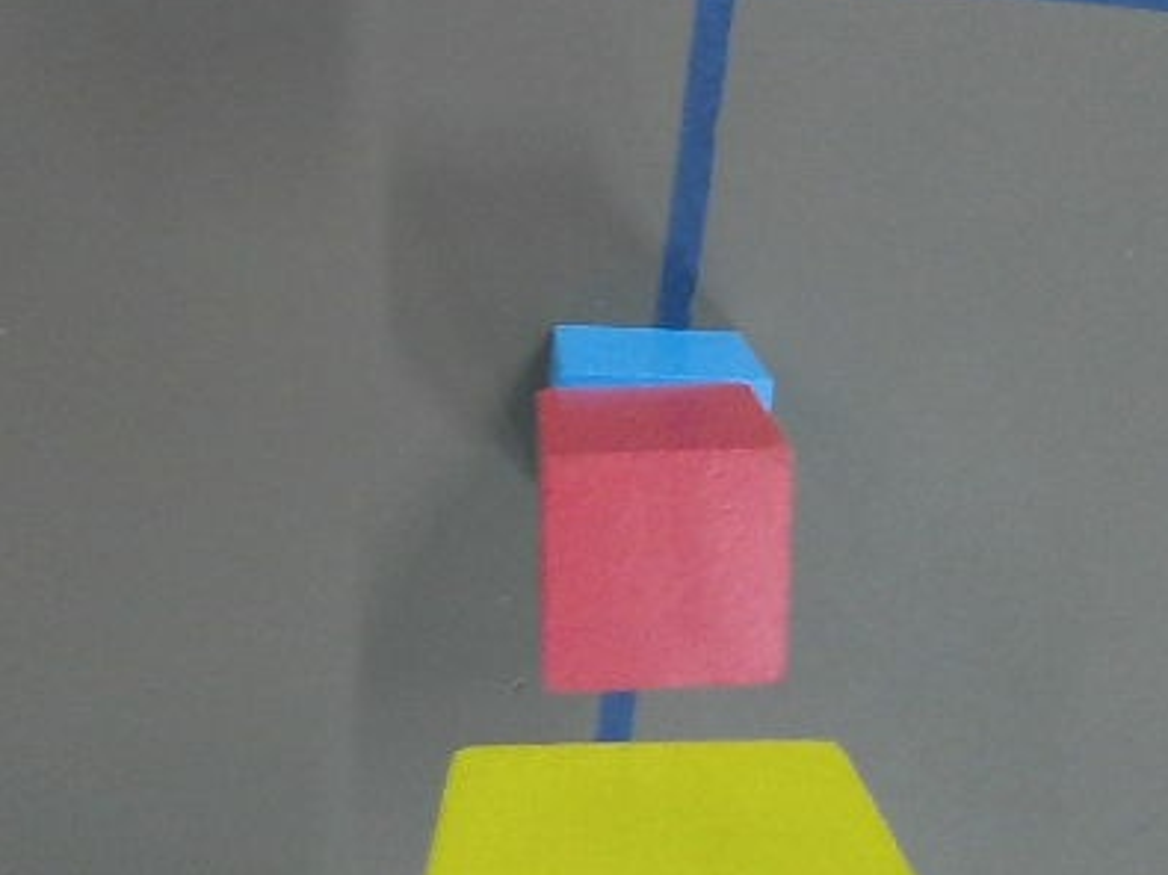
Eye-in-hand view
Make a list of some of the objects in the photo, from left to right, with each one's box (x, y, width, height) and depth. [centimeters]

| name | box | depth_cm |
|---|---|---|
| red block | [538, 384, 254, 308] | 27.0 |
| blue block | [550, 325, 225, 83] | 33.7 |

